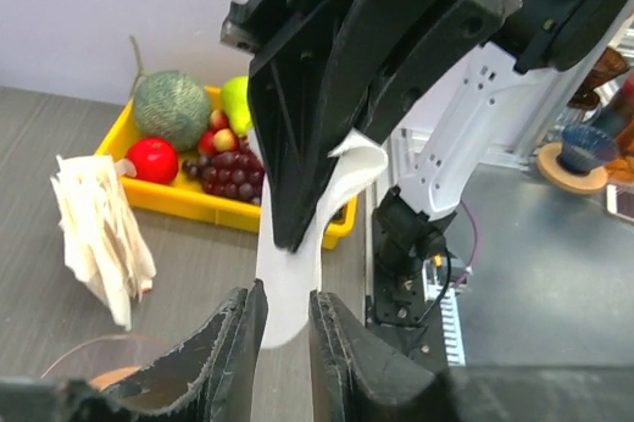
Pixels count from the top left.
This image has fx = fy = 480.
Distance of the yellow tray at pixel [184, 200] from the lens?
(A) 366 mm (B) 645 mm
B
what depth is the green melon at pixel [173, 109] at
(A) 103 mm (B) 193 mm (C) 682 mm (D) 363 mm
C
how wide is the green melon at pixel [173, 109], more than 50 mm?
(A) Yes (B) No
A
